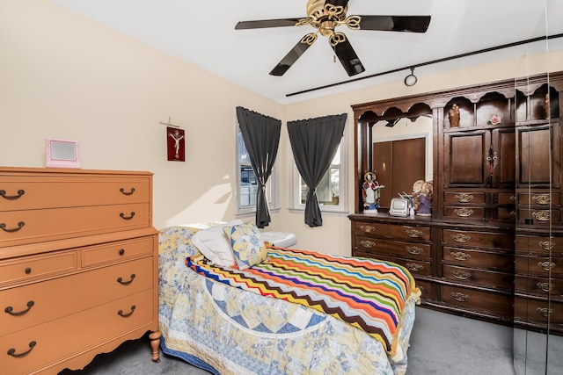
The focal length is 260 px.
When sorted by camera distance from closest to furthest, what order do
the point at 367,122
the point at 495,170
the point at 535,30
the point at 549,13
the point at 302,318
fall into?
the point at 302,318 < the point at 549,13 < the point at 535,30 < the point at 495,170 < the point at 367,122

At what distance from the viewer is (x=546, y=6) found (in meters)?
1.80

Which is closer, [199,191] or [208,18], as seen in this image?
[208,18]

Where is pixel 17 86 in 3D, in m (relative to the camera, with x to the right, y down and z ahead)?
(-1.74, -0.67, 1.74)

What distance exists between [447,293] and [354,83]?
8.77 feet

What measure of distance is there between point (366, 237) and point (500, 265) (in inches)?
49.7

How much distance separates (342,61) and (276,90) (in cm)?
174

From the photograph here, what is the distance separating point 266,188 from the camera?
4.05 meters

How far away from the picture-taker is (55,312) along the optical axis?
1441 mm

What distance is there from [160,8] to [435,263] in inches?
134

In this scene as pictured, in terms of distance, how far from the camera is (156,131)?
8.27ft

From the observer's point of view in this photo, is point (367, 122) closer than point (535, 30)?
No

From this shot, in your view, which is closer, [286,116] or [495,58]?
[495,58]

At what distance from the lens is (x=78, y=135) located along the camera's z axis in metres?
2.02

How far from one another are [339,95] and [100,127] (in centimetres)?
291

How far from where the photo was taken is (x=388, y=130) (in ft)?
11.4

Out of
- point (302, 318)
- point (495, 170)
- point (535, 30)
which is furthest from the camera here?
point (495, 170)

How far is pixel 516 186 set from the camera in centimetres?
228

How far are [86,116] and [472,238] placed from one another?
362 cm

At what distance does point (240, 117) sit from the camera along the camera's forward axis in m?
3.33

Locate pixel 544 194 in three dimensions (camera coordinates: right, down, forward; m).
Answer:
(1.88, 0.05, 1.88)

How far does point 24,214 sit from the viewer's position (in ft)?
4.51

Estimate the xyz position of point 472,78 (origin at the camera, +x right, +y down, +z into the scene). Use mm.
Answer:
(2118, -1207, 2924)
